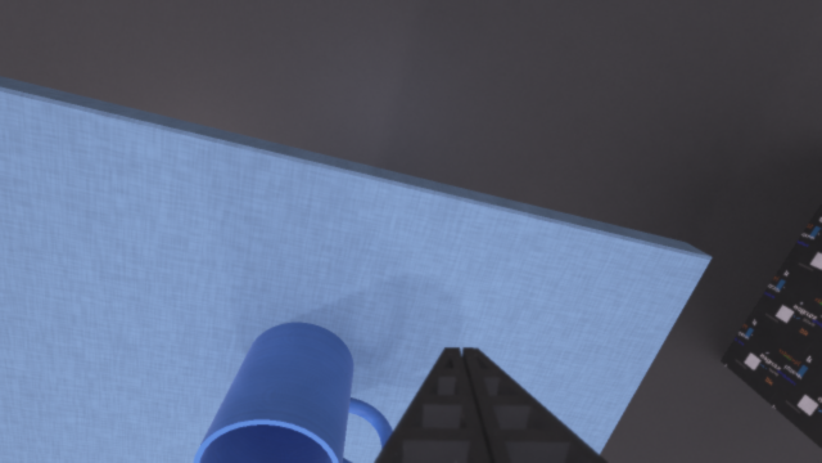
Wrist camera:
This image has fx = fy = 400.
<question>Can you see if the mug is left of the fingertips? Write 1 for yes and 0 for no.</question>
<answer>1</answer>
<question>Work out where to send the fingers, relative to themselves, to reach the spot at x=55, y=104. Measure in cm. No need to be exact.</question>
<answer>left: 21 / up: 7 / forward: 12</answer>
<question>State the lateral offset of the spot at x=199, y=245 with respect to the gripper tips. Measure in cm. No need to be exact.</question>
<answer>left: 15</answer>
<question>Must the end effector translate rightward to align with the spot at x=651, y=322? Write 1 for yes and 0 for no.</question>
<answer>1</answer>
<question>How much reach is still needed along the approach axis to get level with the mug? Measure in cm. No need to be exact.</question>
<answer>6</answer>
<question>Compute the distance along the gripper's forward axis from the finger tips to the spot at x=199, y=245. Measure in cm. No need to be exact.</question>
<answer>12</answer>
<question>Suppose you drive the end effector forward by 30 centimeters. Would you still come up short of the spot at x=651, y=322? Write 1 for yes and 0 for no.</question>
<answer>0</answer>
